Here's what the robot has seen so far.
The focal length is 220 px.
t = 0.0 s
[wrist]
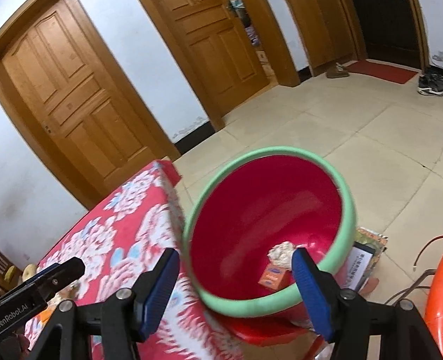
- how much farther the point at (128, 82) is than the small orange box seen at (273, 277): 975 millimeters.
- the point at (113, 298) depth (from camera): 69 millimeters.
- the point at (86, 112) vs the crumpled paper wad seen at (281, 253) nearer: The crumpled paper wad seen at (281, 253).
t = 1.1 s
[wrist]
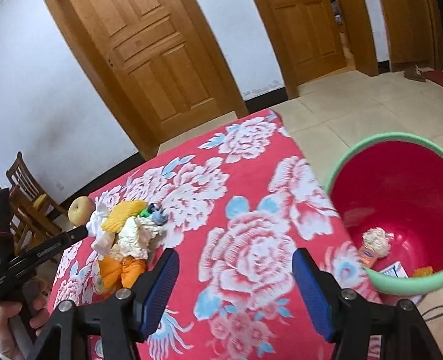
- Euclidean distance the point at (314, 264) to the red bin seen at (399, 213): 406 millimeters.
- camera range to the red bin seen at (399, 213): 334 millimeters.
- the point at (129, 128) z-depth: 1663 millimeters.
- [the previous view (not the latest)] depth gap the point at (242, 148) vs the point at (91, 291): 1187 millimeters.
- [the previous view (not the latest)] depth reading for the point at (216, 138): 1750 millimeters.
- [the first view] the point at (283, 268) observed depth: 401 millimeters.
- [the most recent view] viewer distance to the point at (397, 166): 276 millimeters.
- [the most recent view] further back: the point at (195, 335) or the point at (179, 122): The point at (179, 122).
